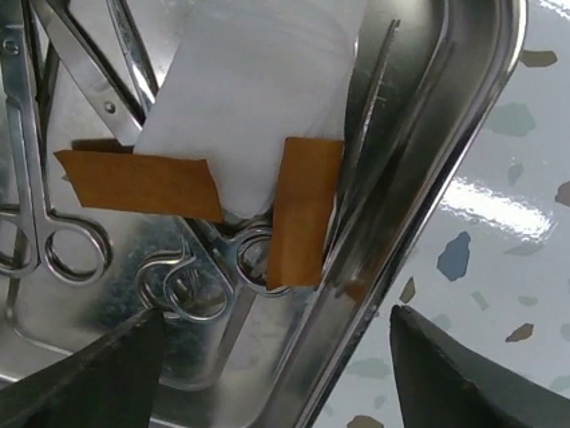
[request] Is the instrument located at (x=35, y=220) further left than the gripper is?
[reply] Yes.
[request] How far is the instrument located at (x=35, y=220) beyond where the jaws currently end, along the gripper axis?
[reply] Only counting the approach direction, the instrument located at (x=35, y=220) is forward of the fingertip plane by 5.5 cm.
